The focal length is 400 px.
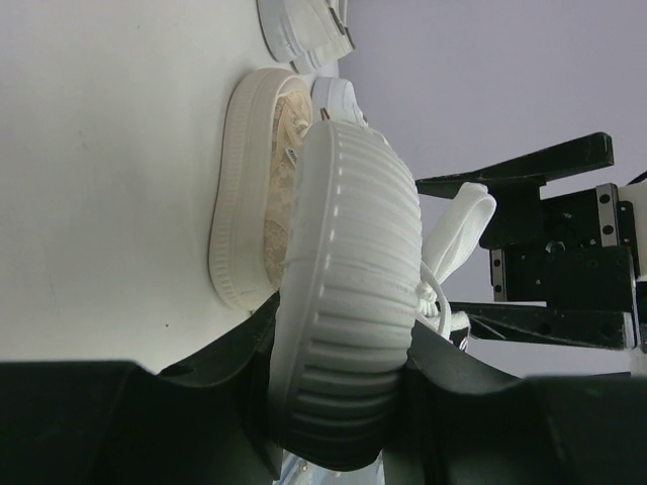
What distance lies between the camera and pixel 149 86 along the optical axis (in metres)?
0.257

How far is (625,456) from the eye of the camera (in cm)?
3.0

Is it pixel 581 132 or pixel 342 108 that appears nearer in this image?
pixel 342 108

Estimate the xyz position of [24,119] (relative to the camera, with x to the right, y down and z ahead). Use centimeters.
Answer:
(-13.8, -5.6, 17.7)

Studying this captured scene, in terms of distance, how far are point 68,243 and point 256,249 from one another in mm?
131

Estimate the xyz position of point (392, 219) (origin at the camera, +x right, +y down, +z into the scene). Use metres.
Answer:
(0.014, -0.005, 0.085)

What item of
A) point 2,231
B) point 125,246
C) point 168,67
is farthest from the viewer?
point 168,67

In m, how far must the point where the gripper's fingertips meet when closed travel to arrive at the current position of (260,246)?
0.163

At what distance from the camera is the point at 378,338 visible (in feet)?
0.257

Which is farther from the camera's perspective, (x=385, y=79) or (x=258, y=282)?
(x=385, y=79)

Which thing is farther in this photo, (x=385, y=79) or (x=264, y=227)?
(x=385, y=79)

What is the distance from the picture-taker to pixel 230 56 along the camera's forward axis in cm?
36.7

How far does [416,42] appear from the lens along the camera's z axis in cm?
81.6

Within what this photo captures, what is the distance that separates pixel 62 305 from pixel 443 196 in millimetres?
237

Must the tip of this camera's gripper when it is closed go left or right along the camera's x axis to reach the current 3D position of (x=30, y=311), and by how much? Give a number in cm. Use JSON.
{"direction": "left", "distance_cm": 13.3}

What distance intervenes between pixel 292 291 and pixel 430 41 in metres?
0.874

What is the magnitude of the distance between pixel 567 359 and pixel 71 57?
2.800 ft

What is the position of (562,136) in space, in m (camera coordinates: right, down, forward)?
(0.449, -0.204, 0.751)

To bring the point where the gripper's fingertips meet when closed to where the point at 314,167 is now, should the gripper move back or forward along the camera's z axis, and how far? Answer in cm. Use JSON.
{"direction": "back", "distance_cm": 6.6}

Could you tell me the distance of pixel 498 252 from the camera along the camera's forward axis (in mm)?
292

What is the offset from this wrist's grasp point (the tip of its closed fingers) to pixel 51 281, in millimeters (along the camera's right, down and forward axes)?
(-131, -1, 34)

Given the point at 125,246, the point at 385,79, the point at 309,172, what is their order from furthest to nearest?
1. the point at 385,79
2. the point at 125,246
3. the point at 309,172

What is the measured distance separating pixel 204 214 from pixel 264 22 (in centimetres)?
25.8

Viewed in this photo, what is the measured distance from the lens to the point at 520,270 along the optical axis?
28.1 cm

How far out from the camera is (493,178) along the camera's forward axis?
10.28 inches

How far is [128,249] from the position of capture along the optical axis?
0.756 ft

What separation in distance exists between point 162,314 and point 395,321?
0.699ft
